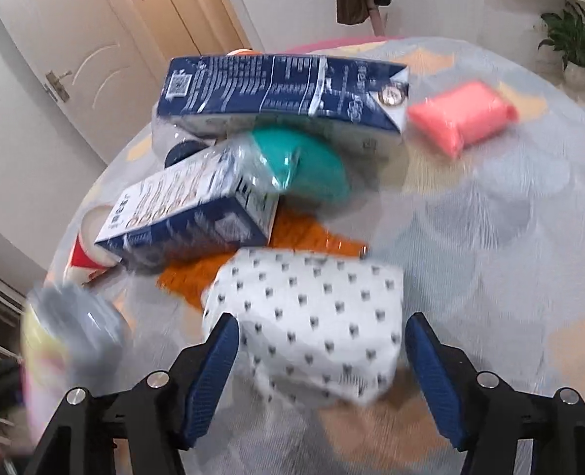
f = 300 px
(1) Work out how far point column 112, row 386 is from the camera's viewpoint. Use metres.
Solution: Around 0.162m
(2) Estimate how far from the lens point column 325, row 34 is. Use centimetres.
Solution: Around 138.4cm
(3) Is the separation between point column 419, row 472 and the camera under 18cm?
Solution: Yes
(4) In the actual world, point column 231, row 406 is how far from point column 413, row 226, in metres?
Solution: Around 0.126m
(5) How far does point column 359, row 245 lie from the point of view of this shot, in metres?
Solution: Around 0.146m
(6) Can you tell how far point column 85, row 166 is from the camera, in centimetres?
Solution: Around 129.9cm
